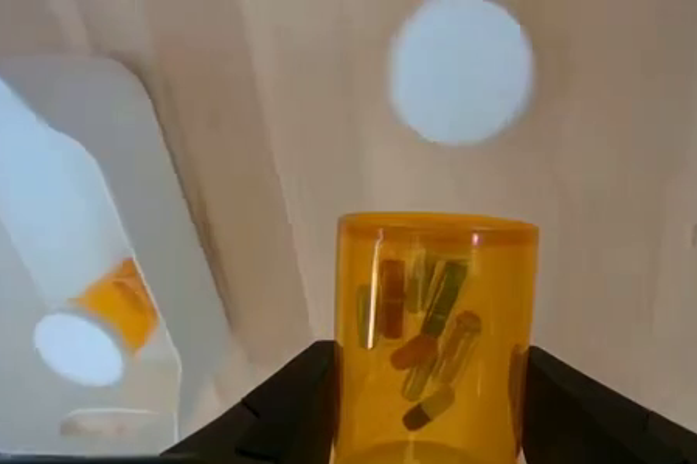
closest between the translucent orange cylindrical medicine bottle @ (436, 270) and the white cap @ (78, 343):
the translucent orange cylindrical medicine bottle
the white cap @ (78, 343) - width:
43 millimetres
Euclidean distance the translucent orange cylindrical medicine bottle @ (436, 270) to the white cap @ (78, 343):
209 millimetres
